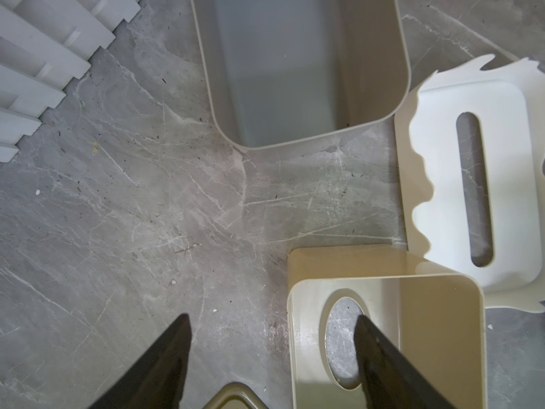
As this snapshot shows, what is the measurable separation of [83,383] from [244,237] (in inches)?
8.93

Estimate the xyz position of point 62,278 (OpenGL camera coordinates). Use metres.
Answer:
(-0.220, -0.073, -0.237)

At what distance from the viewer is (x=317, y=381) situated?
0.233 m

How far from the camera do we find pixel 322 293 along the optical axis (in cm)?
22.8

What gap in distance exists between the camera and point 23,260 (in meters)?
0.238

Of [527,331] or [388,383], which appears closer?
[388,383]

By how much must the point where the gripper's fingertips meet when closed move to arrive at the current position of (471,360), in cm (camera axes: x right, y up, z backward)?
(12.5, -4.3, -4.9)

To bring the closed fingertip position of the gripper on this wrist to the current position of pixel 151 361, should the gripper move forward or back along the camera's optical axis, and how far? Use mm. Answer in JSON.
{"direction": "back", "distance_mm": 27}

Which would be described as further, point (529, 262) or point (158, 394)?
point (529, 262)

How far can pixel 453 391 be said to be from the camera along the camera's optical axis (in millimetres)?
164

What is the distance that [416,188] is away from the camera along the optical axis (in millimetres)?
199

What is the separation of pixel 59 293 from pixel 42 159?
133mm

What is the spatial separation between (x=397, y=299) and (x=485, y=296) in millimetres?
80

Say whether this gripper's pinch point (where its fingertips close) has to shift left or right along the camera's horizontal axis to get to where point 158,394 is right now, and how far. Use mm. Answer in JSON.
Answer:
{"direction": "left", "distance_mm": 35}

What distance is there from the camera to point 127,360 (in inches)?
9.41

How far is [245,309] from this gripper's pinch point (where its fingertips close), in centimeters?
14.7

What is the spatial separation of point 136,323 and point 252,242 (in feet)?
0.476

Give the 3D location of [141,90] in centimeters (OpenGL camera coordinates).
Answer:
(-13.3, 10.8, -22.6)

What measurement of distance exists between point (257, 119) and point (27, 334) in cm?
32.4

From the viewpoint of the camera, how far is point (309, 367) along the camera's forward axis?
9.17 inches

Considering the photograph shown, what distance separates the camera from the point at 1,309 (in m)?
0.241

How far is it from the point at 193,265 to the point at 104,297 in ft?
0.332

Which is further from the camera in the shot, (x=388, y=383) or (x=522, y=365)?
(x=522, y=365)

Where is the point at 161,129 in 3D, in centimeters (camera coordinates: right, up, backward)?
(-11.2, 7.1, -22.7)

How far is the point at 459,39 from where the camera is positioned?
21.5 centimetres
